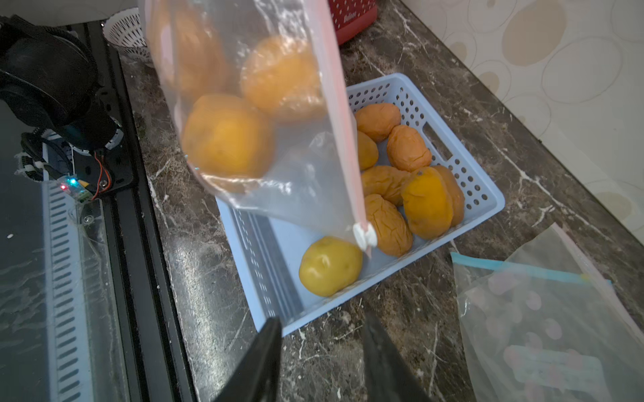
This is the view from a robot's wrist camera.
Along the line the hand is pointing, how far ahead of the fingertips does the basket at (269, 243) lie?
About 20.2 cm, forward only.
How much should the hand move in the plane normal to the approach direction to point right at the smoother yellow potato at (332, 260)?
It's 1.2 cm to the right and 9.7 cm down.
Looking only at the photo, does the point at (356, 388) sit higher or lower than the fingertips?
In the photo, the point at (356, 388) appears lower than the fingertips.
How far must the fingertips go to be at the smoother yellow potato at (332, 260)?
My estimate: 18.1 cm.
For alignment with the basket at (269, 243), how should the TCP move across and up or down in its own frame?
To line the gripper up with the basket at (269, 243) in its own frame, it should move 7.7 cm to the left and 11.1 cm down.
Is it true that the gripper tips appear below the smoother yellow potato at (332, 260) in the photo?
Yes.
